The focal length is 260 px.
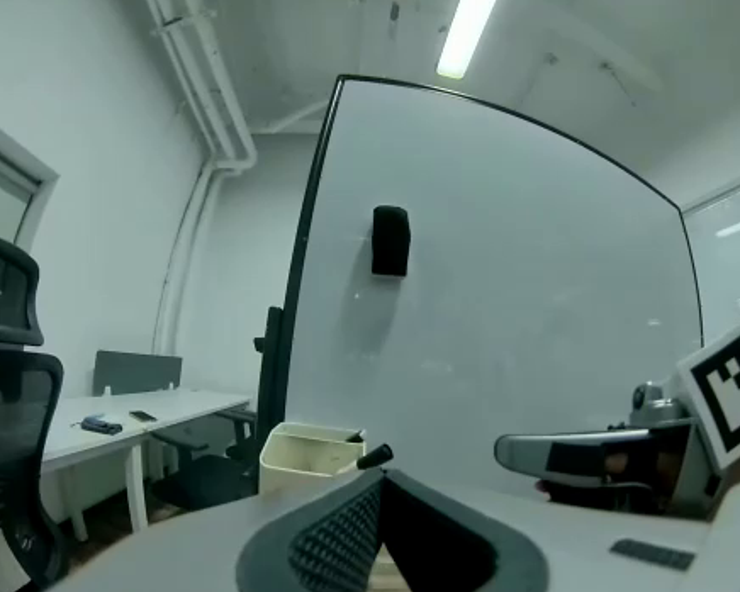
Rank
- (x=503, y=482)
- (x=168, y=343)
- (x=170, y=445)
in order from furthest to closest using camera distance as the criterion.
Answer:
1. (x=168, y=343)
2. (x=170, y=445)
3. (x=503, y=482)

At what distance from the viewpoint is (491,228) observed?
1.434 ft

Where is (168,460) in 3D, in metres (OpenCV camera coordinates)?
(-1.610, 1.212, 1.446)

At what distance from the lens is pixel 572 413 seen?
357mm

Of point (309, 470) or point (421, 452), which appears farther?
point (421, 452)

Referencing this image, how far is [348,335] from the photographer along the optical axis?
1.214 feet

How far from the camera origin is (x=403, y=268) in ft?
1.234

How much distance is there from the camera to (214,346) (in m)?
1.866

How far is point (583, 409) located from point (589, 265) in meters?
0.295

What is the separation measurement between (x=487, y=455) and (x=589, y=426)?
0.773ft

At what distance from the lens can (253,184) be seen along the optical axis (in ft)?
7.310

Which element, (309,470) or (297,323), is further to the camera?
(297,323)

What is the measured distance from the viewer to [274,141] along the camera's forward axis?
234.8 cm

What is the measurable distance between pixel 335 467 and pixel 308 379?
13.0 centimetres

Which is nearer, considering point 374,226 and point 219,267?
point 374,226

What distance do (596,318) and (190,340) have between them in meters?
2.439

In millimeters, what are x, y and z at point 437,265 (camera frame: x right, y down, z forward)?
(107, -51, 408)

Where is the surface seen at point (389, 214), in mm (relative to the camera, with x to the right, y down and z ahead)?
(29, -123, 385)

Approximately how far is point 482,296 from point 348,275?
21.8 cm

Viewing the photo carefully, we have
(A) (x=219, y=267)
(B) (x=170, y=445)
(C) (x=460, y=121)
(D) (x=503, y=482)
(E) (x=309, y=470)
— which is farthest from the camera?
(A) (x=219, y=267)

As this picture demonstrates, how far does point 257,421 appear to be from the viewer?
0.318 m

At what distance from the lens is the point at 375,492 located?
8.3cm

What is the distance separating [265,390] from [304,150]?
2565 mm
